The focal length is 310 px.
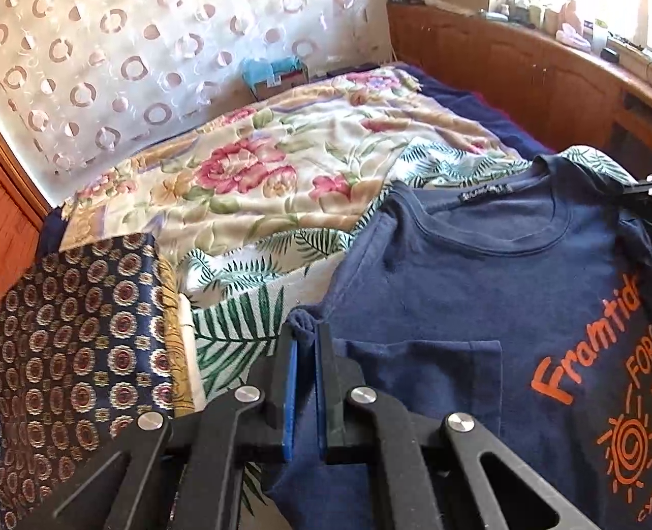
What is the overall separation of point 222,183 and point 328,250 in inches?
16.50

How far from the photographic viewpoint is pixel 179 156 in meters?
0.898

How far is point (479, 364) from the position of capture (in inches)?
6.66

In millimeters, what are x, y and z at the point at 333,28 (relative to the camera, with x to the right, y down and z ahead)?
(67, -1377, 1454)

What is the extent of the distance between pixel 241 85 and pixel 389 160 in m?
1.257

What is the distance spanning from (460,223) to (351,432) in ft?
0.701

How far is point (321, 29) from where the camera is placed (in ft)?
4.718

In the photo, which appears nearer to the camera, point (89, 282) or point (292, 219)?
point (89, 282)

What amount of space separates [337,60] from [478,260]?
1.851 meters

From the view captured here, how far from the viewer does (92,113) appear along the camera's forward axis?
3.902ft

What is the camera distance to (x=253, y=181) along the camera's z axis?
2.500 feet

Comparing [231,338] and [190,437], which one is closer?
[190,437]

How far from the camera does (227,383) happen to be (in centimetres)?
19.2

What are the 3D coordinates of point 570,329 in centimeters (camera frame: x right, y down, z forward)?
(17.9, 4.7, 17.3)

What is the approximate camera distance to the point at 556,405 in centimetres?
14.6

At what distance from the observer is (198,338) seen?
0.214m

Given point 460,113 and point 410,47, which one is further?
point 410,47

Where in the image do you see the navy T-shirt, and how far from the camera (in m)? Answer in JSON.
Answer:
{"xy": [477, 293], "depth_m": 0.202}
